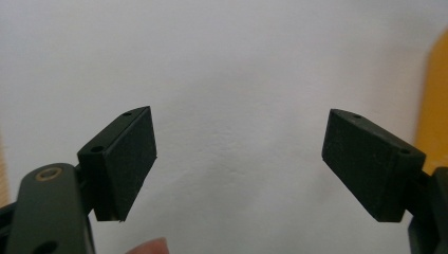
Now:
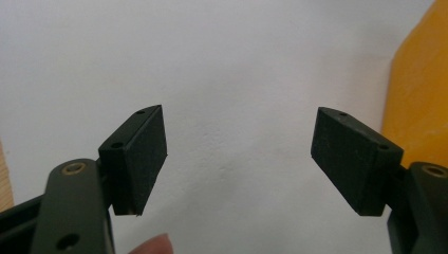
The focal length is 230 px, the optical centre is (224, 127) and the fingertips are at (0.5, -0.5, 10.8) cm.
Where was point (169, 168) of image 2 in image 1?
[174, 169]
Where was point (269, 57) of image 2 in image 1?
[286, 49]
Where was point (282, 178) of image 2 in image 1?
[300, 184]
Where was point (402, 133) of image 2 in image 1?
[444, 138]
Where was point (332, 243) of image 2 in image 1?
out of view
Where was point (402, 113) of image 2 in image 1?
[445, 115]
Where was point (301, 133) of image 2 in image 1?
[322, 134]
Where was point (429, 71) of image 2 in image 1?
out of view
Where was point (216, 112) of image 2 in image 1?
[226, 109]
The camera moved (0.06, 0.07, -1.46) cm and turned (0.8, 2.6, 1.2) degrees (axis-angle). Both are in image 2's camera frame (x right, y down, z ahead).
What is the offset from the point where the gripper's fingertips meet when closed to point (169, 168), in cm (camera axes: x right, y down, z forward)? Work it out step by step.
In image 1: (174, 169)
Lens distortion: small
With the camera's turn undone = (174, 169) rotated by (-0.8, -2.6, -1.2) degrees = (164, 174)
Shift in y = 174 - 168 = 6 px, too small to triangulate
Estimated depth ≈ 14.5 cm
Right of the camera = (x - centre x) · depth / focal length = (169 - 224) · 14.5 / 230 = -3.5 cm
Down from the camera = (y - centre y) · depth / focal length = (168 - 127) · 14.5 / 230 = 2.6 cm
Offset = (right, down, depth) - fingertips = (-3.5, 2.6, 14.5) - (0.5, -0.5, 10.8) = (-4.0, 3.1, 3.7) cm
Between the fingers? no
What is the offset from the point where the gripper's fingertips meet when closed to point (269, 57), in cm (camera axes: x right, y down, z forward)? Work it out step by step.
In image 1: (286, 49)
Lens distortion: small
With the camera's turn undone = (286, 49) rotated by (-0.8, -2.6, -1.2) degrees = (273, 52)
Shift in y = 52 - 57 = -5 px, too small to triangulate
Estimated depth ≈ 19.1 cm
Right of the camera = (x - centre x) · depth / focal length = (269 - 224) · 19.1 / 230 = 3.7 cm
Down from the camera = (y - centre y) · depth / focal length = (57 - 127) · 19.1 / 230 = -5.8 cm
Offset = (right, down, depth) - fingertips = (3.7, -5.8, 19.1) - (0.5, -0.5, 10.8) = (3.2, -5.3, 8.3) cm
Between the fingers? no
